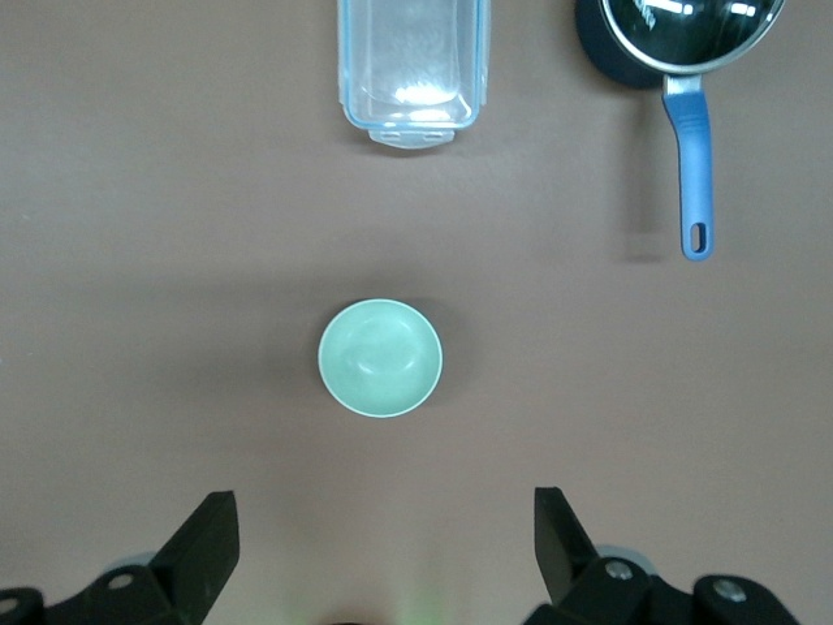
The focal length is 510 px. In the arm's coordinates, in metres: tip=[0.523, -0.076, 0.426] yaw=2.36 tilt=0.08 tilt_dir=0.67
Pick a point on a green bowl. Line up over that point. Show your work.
Green bowl: pixel (380, 350)
Where the gripper would land: (410, 295)
Gap right in the image ≈ -0.035 m
Gap up in the image ≈ -0.063 m
Image right, in the arm's axes = (cos(yaw), sin(yaw)) = (cos(2.36), sin(2.36)) = (-0.710, 0.704)
Image up, in the arm's axes = (-sin(yaw), cos(yaw)) = (-0.704, -0.710)
Move = gap right × image right + gap up × image up = -0.035 × (-0.710, 0.704) + (-0.063) × (-0.704, -0.710) = (0.069, 0.020) m
New position = tip + move = (0.523, -0.076) + (0.069, 0.020) = (0.592, -0.056) m
Distance to move = √(0.069² + 0.020²) = 0.072 m
Lined up to begin with (within 0.02 m)? 0.072 ≥ 0.02, so no
